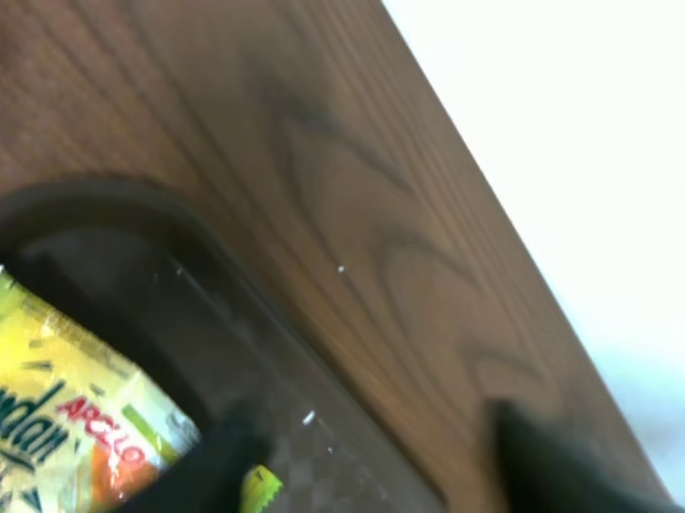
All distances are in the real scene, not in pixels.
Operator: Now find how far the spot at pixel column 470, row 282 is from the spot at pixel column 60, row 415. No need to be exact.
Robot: 24 centimetres
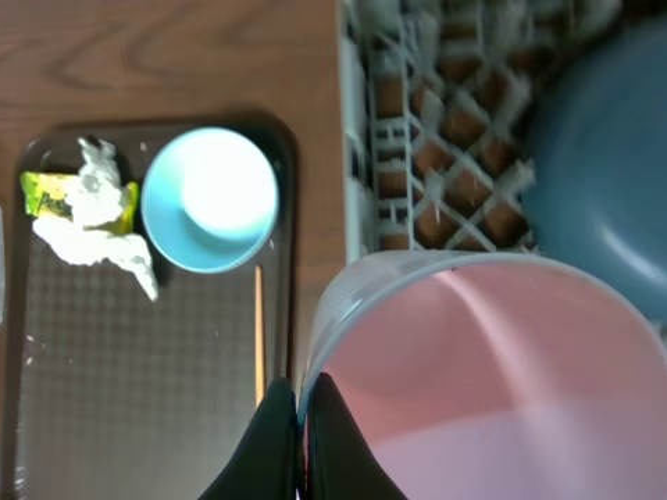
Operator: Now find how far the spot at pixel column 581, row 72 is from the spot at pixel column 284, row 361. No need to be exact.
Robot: 30 centimetres
